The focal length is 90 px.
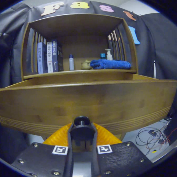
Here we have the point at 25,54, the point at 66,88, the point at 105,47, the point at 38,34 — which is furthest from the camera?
the point at 105,47

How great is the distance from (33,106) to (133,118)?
7.46 inches

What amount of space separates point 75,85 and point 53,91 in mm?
34

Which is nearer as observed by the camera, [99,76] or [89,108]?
[89,108]

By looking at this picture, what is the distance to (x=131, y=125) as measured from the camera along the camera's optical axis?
0.148 meters

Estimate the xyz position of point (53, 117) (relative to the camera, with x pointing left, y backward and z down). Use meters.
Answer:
(0.059, -0.129, 0.057)

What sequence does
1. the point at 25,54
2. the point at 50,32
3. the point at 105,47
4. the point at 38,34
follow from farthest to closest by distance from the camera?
the point at 105,47, the point at 50,32, the point at 38,34, the point at 25,54

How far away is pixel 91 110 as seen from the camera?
0.131 m

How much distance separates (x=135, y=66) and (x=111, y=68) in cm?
12.5

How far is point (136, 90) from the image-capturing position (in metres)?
0.128

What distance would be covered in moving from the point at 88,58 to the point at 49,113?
2.034 feet

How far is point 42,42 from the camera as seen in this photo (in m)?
0.421

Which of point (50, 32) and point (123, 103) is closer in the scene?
point (123, 103)

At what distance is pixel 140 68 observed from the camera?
783mm

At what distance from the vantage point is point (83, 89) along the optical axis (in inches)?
4.74

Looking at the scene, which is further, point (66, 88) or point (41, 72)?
point (41, 72)

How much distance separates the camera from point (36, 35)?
389mm

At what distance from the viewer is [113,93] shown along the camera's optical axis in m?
0.126

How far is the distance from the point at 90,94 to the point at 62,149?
90 millimetres

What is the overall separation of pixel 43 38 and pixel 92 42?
0.409 meters

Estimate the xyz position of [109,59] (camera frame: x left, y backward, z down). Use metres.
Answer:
(-0.157, -0.581, -0.243)

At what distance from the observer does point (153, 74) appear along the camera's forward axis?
84.0 cm

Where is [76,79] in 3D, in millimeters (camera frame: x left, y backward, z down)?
(50, -337, -40)
